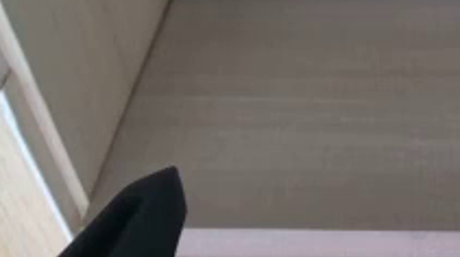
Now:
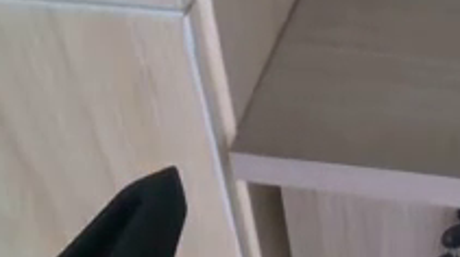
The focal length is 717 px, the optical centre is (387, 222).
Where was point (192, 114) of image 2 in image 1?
[31, 192]
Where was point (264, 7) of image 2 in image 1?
[108, 62]
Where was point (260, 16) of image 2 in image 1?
[103, 73]
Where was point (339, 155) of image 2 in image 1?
[202, 218]
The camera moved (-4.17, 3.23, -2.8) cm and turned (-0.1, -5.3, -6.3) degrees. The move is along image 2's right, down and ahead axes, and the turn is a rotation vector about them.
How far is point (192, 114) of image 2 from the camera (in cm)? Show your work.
In image 1: (31, 192)
Lens distortion: small
Corrected for the turn = (31, 192) rotated by (0.1, 5.3, 6.3) degrees = (115, 158)
Disparity in x = 115 − 192 = -77 px
Pixels from centre = 115 − 387 = -272 px
Depth = (focal length × move right − pixels from centre × move ahead) ÷ disparity = (717 × (-4.17) − (-272) × (-2.8)) ÷ (-77) = (-2989.89 − 761.6) ÷ (-77) = -3751.49 ÷ (-77) = 48.7 cm
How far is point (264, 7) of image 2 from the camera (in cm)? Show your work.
In image 1: (108, 62)
Lens distortion: small
Corrected for the turn = (108, 62) rotated by (0.1, 5.3, 6.3) degrees = (200, 40)
Disparity in x = 200 − 264 = -64 px
Pixels from centre = 200 − 387 = -187 px
Depth = (focal length × move right − pixels from centre × move ahead) ÷ disparity = (717 × (-4.17) − (-187) × (-2.8)) ÷ (-64) = (-2989.89 − 523.6) ÷ (-64) = -3513.49 ÷ (-64) = 54.9 cm
